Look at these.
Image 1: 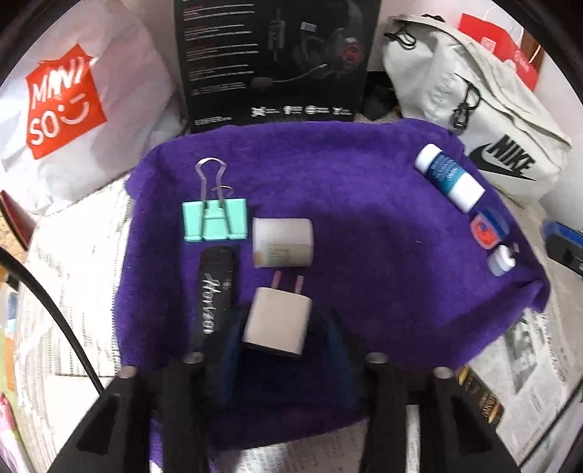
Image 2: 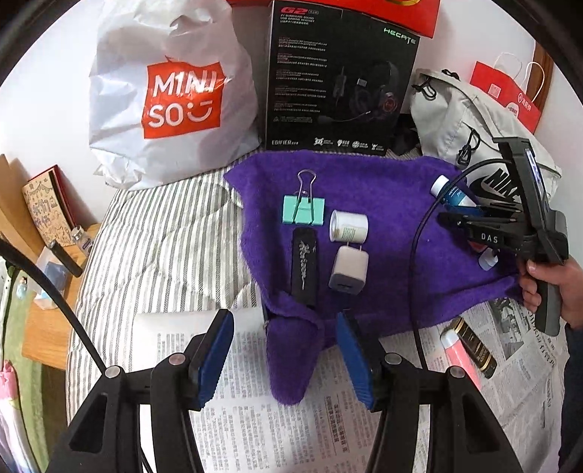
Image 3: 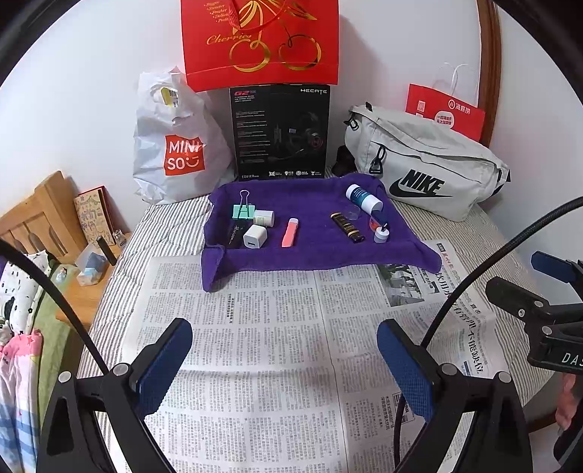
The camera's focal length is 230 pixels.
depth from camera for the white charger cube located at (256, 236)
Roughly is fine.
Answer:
35 centimeters
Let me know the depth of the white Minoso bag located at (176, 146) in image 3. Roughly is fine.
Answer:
39 centimeters
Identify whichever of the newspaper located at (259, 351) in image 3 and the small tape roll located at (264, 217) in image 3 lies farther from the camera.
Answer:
The small tape roll
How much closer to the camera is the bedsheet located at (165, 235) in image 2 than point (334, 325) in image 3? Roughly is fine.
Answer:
5 centimeters
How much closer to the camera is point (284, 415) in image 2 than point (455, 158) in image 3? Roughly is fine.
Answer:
26 centimeters
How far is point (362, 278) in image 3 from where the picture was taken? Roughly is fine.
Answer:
32 centimeters
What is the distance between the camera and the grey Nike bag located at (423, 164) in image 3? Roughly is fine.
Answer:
41 centimeters
